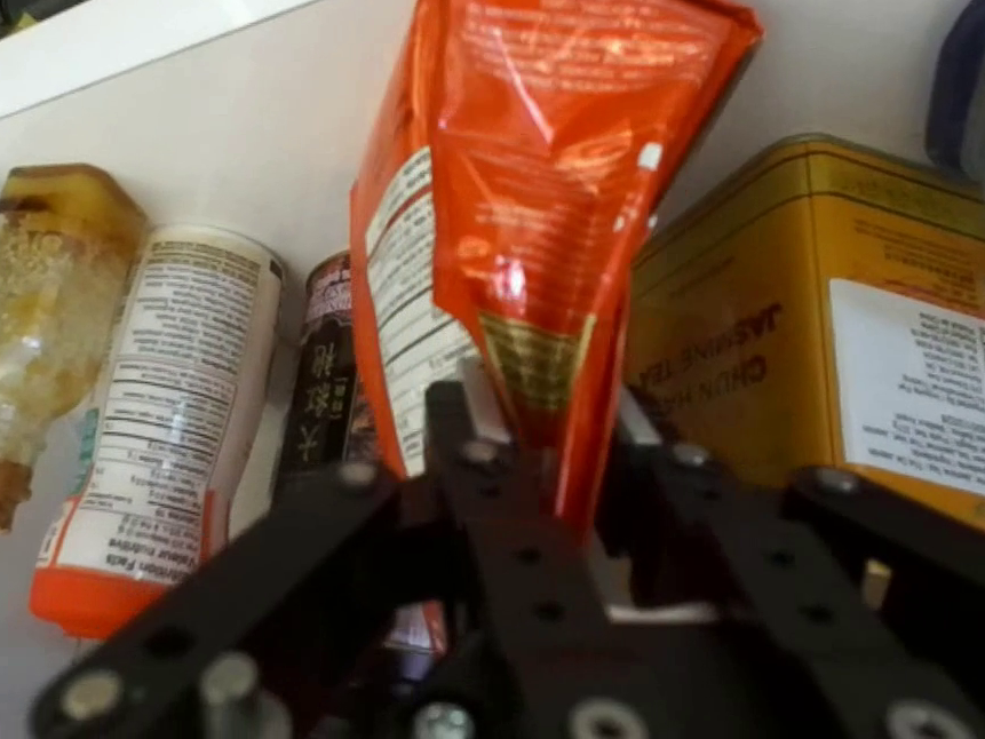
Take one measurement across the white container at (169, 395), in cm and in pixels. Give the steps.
Actual size ~ 4.9 cm
Edges: (100, 416), (243, 466)
Size in the image = sqrt((243 - 100)**2 + (466 - 416)**2) = 151 px
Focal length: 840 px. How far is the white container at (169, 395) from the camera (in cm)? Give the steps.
Distance = focal length * actual size / size in the image = 840 * 4.9 / 151 = 27.3 cm
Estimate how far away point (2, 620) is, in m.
0.365
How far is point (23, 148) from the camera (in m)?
0.275
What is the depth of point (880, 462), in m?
0.178
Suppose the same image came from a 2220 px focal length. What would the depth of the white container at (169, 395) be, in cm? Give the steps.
Distance = focal length * actual size / size in the image = 2220 * 4.9 / 151 = 72.0 cm
